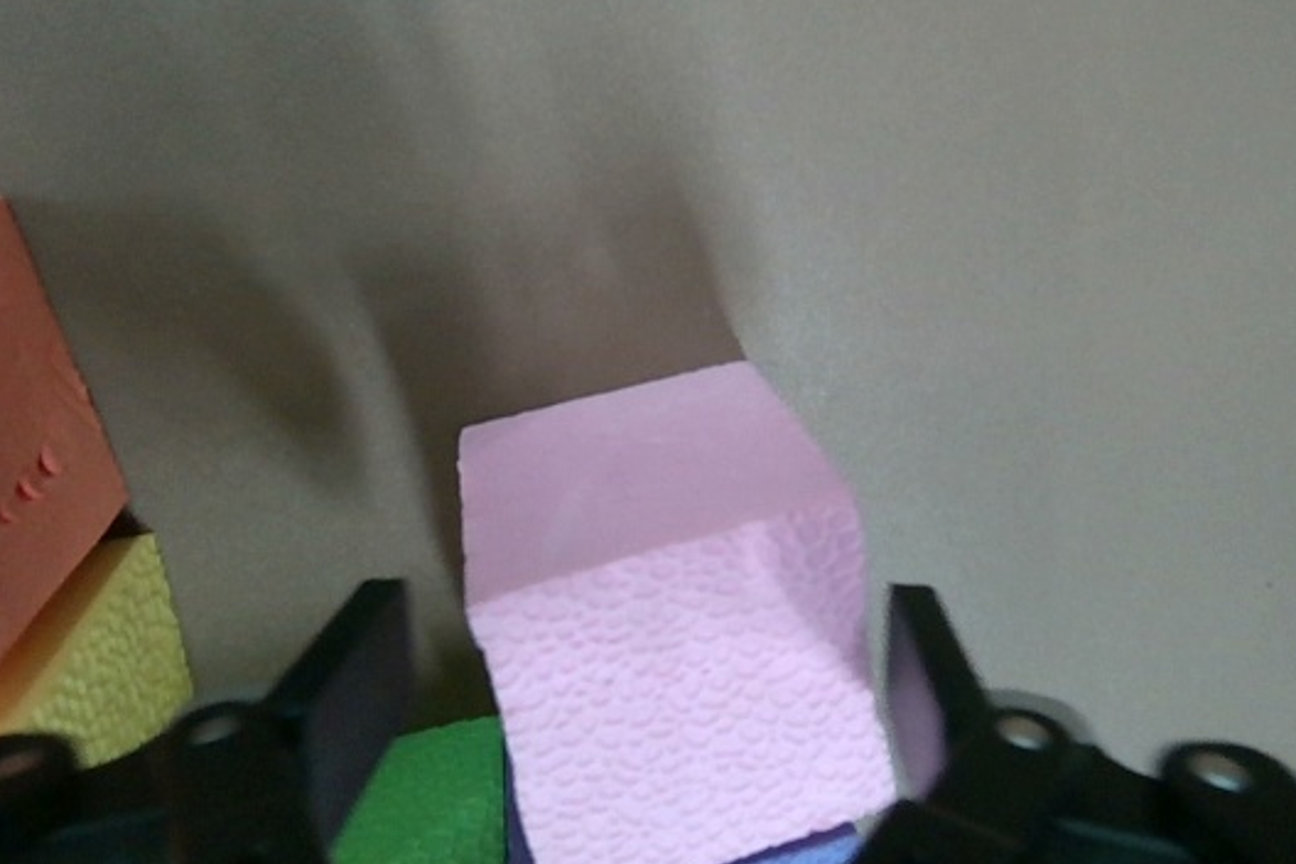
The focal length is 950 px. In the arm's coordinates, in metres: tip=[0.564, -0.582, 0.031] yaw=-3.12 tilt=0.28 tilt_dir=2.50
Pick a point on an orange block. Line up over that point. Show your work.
Orange block: at (20, 489)
Where the gripper would land: (647, 657)
Gap right in the image ~ -0.094 m
Gap up in the image ~ 0.039 m
Image right, in the arm's axes = (cos(yaw), sin(yaw)) = (cos(-3.12), sin(-3.12)) = (-1.000, -0.022)
Image up, in the arm's axes = (-sin(yaw), cos(yaw)) = (0.022, -1.000)
Move = gap right * image right + gap up * image up = -0.094 * (-1.000, -0.022) + 0.039 * (0.022, -1.000) = (0.095, -0.037) m
Target = tip + move = (0.564, -0.582) + (0.095, -0.037) = (0.659, -0.619) m
Distance to move = sqrt(0.095**2 + (-0.037)**2) = 0.102 m
Lined up before the move (within 0.02 m)? 0.102 >= 0.02, so no
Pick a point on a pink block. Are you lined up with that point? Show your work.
Pink block: at (663, 538)
Where the gripper would land: (647, 657)
Gap right in the image ~ 0.000 m
Gap up in the image ~ 0.036 m
Image right, in the arm's axes = (cos(yaw), sin(yaw)) = (cos(-3.12), sin(-3.12)) = (-1.000, -0.022)
Image up, in the arm's axes = (-sin(yaw), cos(yaw)) = (0.022, -1.000)
Move = gap right * image right + gap up * image up = 0.000 * (-1.000, -0.022) + 0.036 * (0.022, -1.000) = (0.001, -0.036) m
Target = tip + move = (0.564, -0.582) + (0.001, -0.036) = (0.565, -0.618) m
Distance to move = sqrt(0.001**2 + (-0.036)**2) = 0.036 m
Lined up (within 0.02 m)? 0.036 >= 0.02, so no
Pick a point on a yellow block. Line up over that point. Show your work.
Yellow block: at (96, 673)
Where the gripper would land: (647, 657)
Gap right in the image ~ -0.087 m
Gap up in the image ~ 0.008 m
Image right, in the arm's axes = (cos(yaw), sin(yaw)) = (cos(-3.12), sin(-3.12)) = (-1.000, -0.022)
Image up, in the arm's axes = (-sin(yaw), cos(yaw)) = (0.022, -1.000)
Move = gap right * image right + gap up * image up = -0.087 * (-1.000, -0.022) + 0.008 * (0.022, -1.000) = (0.087, -0.006) m
Target = tip + move = (0.564, -0.582) + (0.087, -0.006) = (0.651, -0.588) m
Distance to move = sqrt(0.087**2 + (-0.006)**2) = 0.087 m
Lined up before the move (within 0.02 m)? 0.087 >= 0.02, so no
